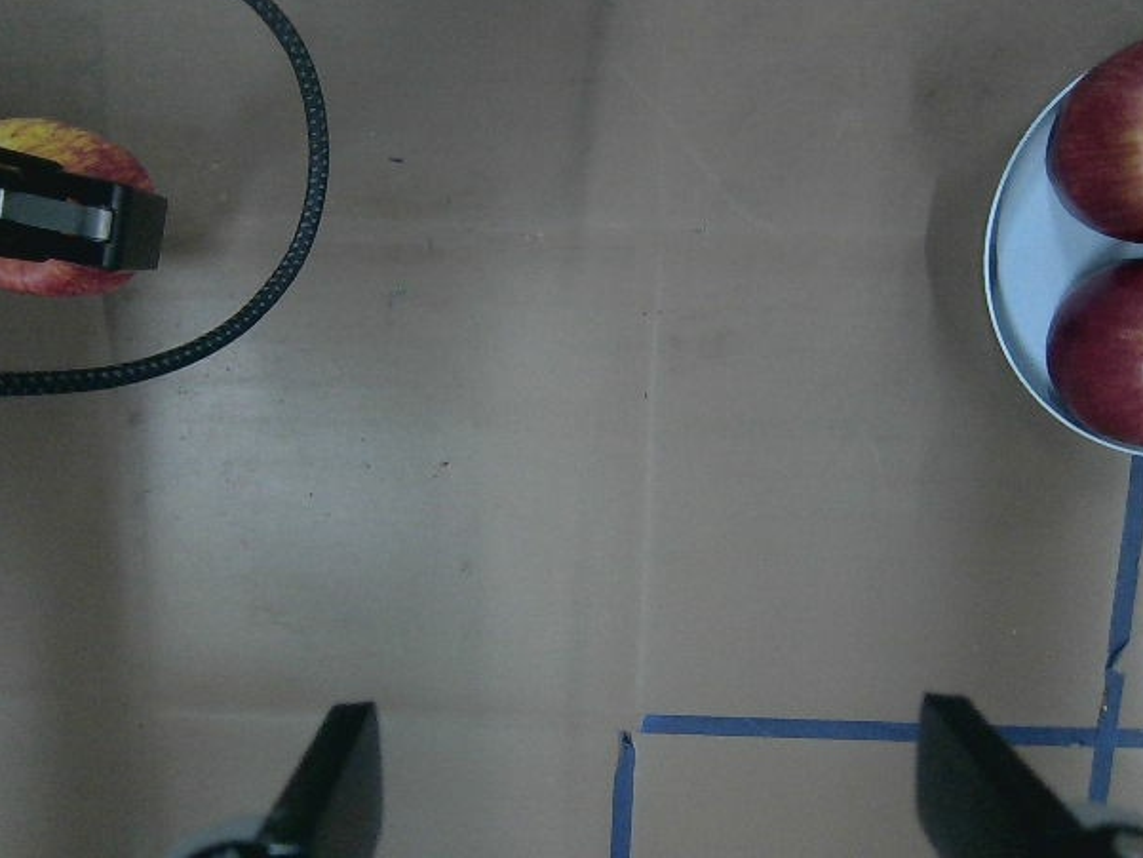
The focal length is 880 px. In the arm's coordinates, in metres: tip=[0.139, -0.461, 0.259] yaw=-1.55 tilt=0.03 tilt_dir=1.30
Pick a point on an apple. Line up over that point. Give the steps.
Apple: pixel (1117, 130)
Spot straight below the gripper: (622, 479)
Gap right in the image ≈ 0.185 m
Gap up in the image ≈ 0.143 m
Image right, in the arm's axes = (cos(yaw), sin(yaw)) = (cos(-1.55), sin(-1.55)) = (0.021, -1.000)
Image up, in the arm's axes = (-sin(yaw), cos(yaw)) = (1.000, 0.021)
Move = gap right * image right + gap up * image up = 0.185 * (0.021, -1.000) + 0.143 * (1.000, 0.021) = (0.147, -0.182) m
Goal = tip + move = (0.139, -0.461) + (0.147, -0.182) = (0.286, -0.643) m
Length of the move = sqrt(0.147^2 + (-0.182)^2) = 0.234 m
Lined up before moving (within 0.02 m)? 0.234 >= 0.02, so no
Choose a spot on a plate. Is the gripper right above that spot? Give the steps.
Plate: pixel (1041, 250)
Spot straight below the gripper: (622, 479)
Gap right in the image ≈ 0.186 m
Gap up in the image ≈ 0.103 m
Image right, in the arm's axes = (cos(yaw), sin(yaw)) = (cos(-1.55), sin(-1.55)) = (0.021, -1.000)
Image up, in the arm's axes = (-sin(yaw), cos(yaw)) = (1.000, 0.021)
Move = gap right * image right + gap up * image up = 0.186 * (0.021, -1.000) + 0.103 * (1.000, 0.021) = (0.107, -0.184) m
Goal = tip + move = (0.139, -0.461) + (0.107, -0.184) = (0.246, -0.645) m
Length of the move = sqrt(0.107^2 + (-0.184)^2) = 0.213 m
Lined up (within 0.02 m)? 0.213 >= 0.02, so no
